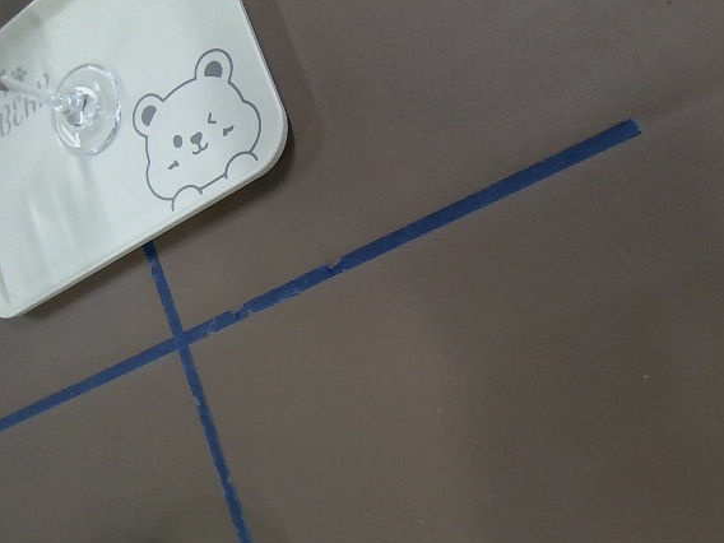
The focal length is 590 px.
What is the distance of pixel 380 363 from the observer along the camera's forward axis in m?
0.367

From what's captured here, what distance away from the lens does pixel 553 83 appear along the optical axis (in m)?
0.331

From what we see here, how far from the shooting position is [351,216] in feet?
1.237

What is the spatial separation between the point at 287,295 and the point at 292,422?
8.5 cm

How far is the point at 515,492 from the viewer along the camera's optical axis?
1.096 ft

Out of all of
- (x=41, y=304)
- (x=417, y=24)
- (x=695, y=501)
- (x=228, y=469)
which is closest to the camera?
(x=695, y=501)

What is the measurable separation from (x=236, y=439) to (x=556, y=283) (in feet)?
0.776

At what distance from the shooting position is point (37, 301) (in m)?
0.463

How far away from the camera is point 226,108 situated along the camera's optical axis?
41.2 centimetres

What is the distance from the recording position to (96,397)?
45.5 cm

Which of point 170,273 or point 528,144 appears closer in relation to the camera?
point 528,144

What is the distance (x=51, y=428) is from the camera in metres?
0.472

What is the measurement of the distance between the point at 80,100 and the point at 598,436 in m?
0.432

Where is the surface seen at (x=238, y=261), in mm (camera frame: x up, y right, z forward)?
(7, -85, 408)

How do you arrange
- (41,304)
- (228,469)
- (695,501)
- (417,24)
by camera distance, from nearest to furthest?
(695,501)
(417,24)
(228,469)
(41,304)

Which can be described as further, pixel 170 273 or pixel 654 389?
pixel 170 273

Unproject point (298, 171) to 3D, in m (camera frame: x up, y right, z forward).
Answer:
(0.066, -0.042, 0.392)

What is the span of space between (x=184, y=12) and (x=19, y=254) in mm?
237

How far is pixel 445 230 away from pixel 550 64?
10.9 centimetres

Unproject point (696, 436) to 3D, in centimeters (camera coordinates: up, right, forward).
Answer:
(-8.5, 17.2, 30.0)

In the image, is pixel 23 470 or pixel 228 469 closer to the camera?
pixel 228 469

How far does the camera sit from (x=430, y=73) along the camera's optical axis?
0.359 m

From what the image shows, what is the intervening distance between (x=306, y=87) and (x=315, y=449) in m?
0.238
